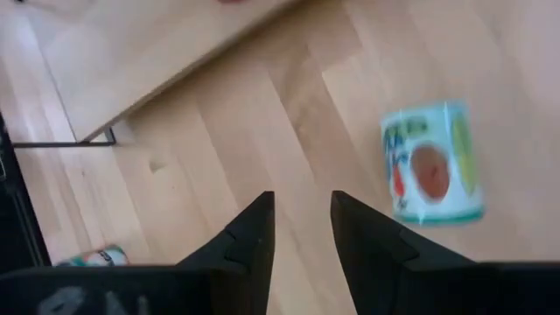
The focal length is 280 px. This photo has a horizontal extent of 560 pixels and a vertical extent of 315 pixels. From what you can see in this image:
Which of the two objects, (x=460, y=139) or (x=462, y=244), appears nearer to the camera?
(x=460, y=139)

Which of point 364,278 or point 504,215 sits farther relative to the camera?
point 504,215

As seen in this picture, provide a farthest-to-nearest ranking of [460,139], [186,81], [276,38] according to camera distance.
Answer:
[186,81]
[276,38]
[460,139]

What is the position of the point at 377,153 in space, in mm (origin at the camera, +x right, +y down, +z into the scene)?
(91, -5, 265)

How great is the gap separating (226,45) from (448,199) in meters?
0.230

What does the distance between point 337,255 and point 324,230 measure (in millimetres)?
27

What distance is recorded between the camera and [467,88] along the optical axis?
0.788 ft

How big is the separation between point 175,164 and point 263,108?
0.425 feet

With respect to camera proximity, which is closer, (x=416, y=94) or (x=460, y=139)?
(x=460, y=139)

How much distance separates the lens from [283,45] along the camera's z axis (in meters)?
0.293

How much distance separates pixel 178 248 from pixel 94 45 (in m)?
0.253

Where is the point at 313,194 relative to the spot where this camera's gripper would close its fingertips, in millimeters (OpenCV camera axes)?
(23, 17, 177)

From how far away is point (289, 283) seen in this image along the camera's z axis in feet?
0.973

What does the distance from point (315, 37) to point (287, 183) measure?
14.9 cm

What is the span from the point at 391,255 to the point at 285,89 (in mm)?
249

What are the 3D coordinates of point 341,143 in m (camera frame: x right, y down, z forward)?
(0.060, -0.014, 0.276)

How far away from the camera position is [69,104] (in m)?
0.332

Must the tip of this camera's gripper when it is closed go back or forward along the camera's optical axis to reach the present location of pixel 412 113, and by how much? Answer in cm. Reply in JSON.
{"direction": "forward", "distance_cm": 9.7}

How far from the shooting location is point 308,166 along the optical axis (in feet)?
0.941

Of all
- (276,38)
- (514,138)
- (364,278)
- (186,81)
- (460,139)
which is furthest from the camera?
(186,81)

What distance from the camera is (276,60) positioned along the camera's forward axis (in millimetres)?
296

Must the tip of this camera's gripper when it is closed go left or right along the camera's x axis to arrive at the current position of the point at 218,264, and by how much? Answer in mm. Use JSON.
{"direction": "left", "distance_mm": 23}

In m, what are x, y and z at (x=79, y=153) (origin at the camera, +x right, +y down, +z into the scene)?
(-0.280, -0.007, 0.392)

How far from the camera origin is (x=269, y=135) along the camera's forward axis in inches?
11.79

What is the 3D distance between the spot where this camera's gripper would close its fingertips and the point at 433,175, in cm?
13.1

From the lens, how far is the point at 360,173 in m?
0.270

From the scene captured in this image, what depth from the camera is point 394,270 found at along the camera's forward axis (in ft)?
0.202
